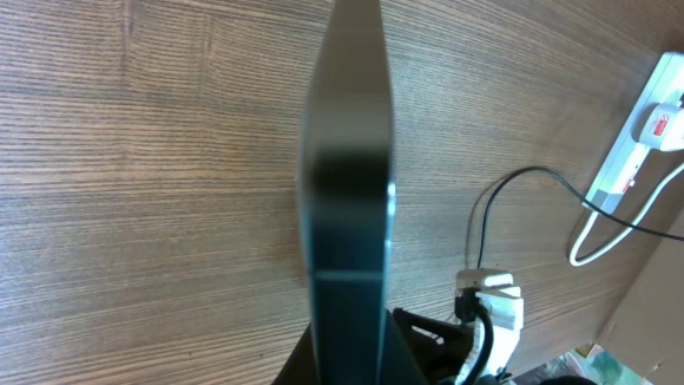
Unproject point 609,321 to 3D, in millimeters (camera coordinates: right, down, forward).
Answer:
(612, 296, 846)

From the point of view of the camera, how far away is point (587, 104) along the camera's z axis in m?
0.401

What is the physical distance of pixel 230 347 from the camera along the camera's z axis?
0.311 m

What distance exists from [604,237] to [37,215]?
2.316ft

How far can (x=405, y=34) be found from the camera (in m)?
0.258

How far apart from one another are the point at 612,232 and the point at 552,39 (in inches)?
16.86

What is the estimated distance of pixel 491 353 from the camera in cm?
26.0

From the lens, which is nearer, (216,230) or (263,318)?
(216,230)

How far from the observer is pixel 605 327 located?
0.853 meters

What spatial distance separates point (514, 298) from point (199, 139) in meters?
0.230

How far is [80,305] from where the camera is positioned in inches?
9.27

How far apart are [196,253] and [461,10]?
25.1 centimetres

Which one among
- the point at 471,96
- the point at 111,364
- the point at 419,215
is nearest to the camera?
the point at 111,364

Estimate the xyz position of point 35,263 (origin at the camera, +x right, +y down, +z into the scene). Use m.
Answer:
(-0.167, 0.039, 0.212)

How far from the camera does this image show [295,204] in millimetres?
277

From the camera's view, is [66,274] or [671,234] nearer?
[66,274]

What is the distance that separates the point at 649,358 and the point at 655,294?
0.139 m

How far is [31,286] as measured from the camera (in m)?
0.217

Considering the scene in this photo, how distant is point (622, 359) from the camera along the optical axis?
82.4 cm

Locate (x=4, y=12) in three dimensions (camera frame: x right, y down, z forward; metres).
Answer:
(-0.141, -0.075, 0.163)

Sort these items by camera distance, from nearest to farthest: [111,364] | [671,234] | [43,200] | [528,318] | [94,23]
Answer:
1. [94,23]
2. [43,200]
3. [111,364]
4. [528,318]
5. [671,234]

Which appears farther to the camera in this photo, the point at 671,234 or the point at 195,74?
the point at 671,234

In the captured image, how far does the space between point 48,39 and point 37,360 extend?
0.192m
